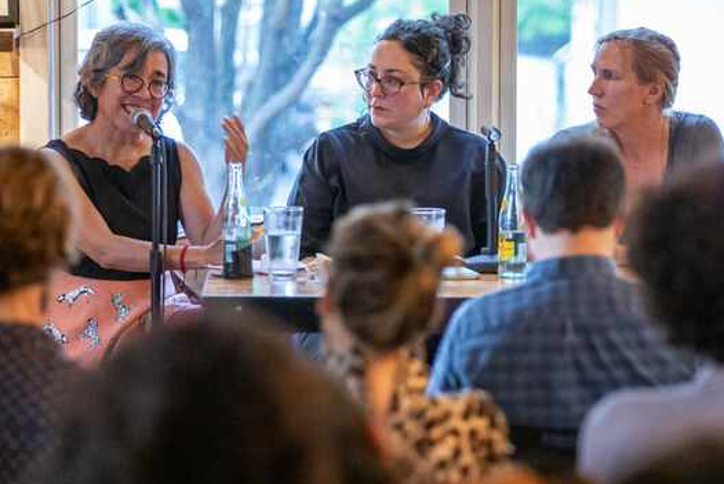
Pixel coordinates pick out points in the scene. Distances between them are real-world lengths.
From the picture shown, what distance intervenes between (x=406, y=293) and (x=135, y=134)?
3846 mm

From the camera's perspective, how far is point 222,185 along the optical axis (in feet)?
26.5

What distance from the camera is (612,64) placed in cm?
716

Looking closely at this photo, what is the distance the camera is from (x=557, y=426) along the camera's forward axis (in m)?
3.86

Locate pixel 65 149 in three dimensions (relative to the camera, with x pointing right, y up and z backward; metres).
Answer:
(-0.78, 0.24, -6.96)

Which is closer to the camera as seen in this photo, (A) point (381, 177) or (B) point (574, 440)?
(B) point (574, 440)

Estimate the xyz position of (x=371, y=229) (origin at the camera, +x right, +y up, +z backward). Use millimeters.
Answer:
(12, 15, -3273)

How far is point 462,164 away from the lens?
719 cm

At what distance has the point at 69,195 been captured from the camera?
11.4ft

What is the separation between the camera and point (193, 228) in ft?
23.3

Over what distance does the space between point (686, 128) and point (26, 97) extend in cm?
191

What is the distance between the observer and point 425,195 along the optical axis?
714 centimetres

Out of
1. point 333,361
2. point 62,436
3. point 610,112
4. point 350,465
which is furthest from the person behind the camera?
point 610,112

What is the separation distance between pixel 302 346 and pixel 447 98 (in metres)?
1.53

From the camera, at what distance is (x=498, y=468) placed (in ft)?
10.1

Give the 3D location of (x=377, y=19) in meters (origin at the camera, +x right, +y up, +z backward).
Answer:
(0.05, 0.68, -8.10)

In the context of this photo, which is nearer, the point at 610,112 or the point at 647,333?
the point at 647,333

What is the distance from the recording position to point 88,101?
7.02 metres

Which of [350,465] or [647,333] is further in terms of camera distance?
[647,333]

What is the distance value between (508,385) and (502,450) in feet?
2.45

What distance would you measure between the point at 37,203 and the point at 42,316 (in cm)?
23

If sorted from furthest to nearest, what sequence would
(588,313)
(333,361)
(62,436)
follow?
(588,313) > (333,361) > (62,436)

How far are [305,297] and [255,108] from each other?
8.91 ft
